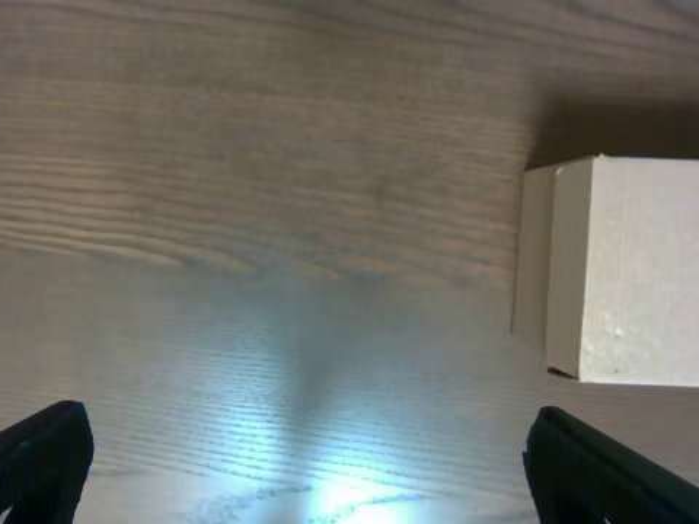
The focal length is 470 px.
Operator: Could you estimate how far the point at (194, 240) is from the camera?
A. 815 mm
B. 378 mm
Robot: B.
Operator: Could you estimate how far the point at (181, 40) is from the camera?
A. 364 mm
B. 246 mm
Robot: A.
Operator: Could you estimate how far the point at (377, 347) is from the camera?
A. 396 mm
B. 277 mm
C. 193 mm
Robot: A.
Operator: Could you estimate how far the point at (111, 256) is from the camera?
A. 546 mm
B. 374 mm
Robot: B.
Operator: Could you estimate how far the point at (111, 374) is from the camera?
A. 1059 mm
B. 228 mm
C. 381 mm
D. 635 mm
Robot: C.
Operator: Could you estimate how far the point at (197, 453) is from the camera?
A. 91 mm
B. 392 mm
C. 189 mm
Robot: B.
